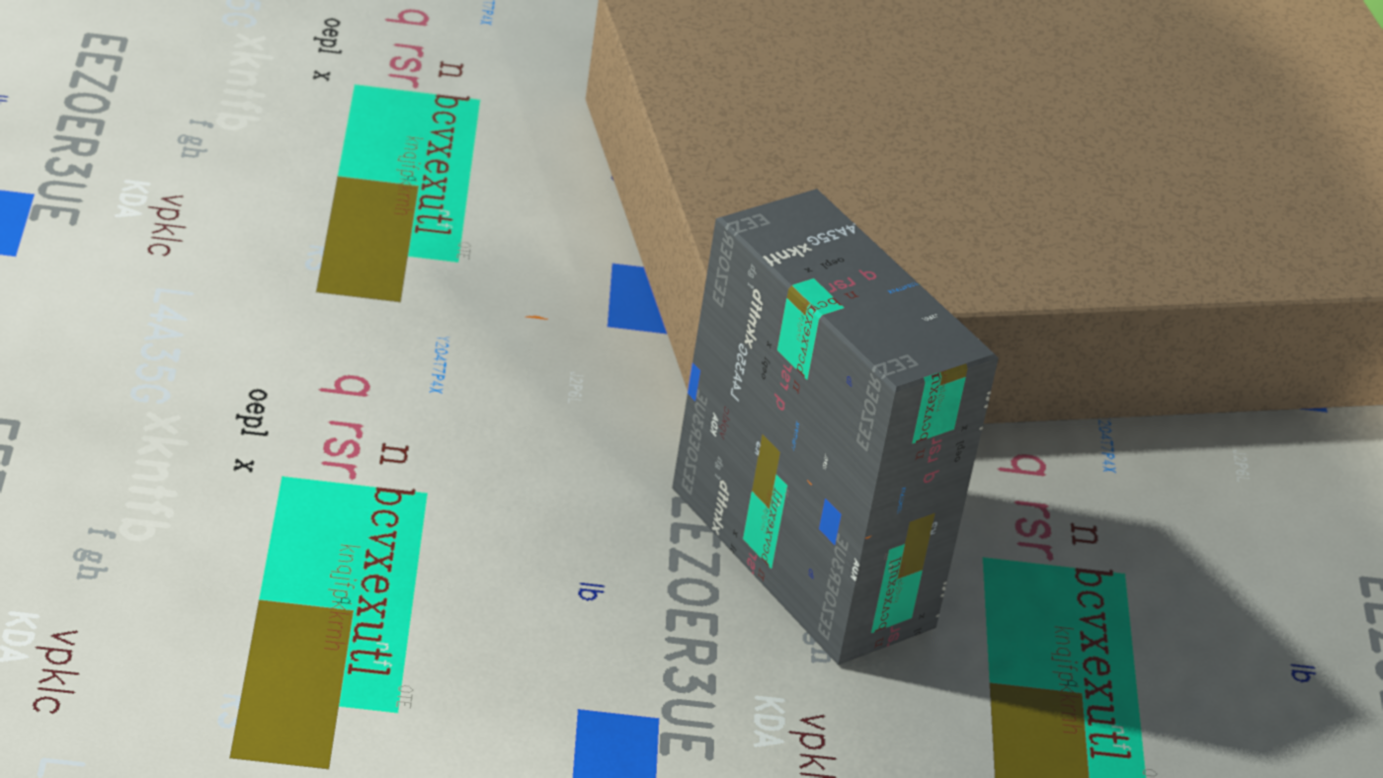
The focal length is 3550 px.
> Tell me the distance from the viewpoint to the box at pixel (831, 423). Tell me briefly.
Around 78.7 centimeters.
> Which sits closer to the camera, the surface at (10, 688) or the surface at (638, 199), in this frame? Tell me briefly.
The surface at (10, 688) is closer.
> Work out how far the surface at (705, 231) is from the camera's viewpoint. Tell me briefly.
Depth: 87.7 centimeters.
